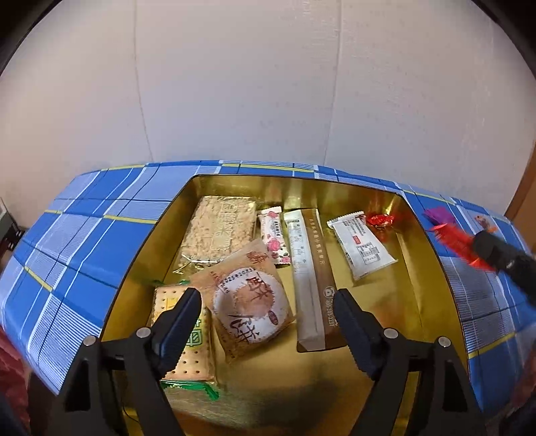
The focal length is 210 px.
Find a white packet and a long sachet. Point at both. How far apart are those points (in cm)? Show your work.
White packet: pixel (363, 248), depth ≈ 20.1 cm
Long sachet: pixel (307, 275), depth ≈ 18.7 cm
Gap across the image ≈ 6.9 cm
Depth gap = 20.1 − 18.7 = 1.4 cm
Total distance = √(gap across the image² + depth gap²) = √(6.9² + 1.4²) = 7.0 cm
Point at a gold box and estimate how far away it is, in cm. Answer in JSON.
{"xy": [422, 302], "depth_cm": 16.0}
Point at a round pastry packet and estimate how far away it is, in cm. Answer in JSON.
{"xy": [251, 302], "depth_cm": 15.0}
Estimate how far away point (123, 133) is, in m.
0.356
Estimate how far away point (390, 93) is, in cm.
26.3
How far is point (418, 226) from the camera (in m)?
0.186
